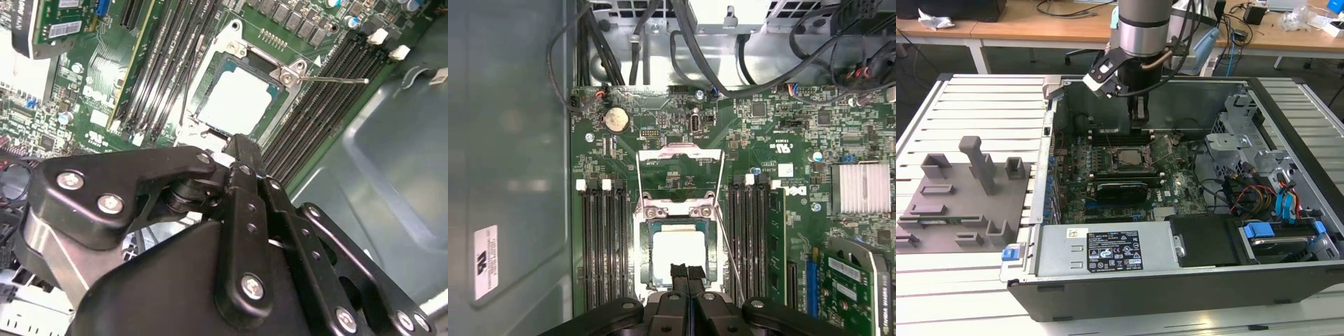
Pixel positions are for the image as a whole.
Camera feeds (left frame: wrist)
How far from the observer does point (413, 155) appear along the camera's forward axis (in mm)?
167

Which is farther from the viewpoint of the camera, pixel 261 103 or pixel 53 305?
pixel 53 305

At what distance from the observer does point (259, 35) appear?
0.655 feet

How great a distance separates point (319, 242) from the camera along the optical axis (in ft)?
0.304

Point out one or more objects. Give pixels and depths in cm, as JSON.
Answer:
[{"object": "motherboard", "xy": [106, 70], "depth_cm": 21.5}, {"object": "dark socket", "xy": [214, 83], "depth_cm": 21.1}]

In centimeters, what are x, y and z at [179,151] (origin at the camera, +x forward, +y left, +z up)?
(10.9, 1.7, 0.6)

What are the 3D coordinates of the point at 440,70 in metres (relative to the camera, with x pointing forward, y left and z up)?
(0.172, -0.137, 0.061)

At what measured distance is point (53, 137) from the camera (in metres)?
0.246

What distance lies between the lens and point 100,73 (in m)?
0.216

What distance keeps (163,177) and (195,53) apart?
143 mm

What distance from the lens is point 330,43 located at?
0.662 feet

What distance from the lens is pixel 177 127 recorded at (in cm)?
23.8

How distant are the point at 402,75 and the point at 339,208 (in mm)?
108

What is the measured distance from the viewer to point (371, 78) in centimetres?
21.2

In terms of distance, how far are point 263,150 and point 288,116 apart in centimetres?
3.7

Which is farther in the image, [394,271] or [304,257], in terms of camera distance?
[394,271]

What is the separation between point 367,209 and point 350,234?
0.79 inches
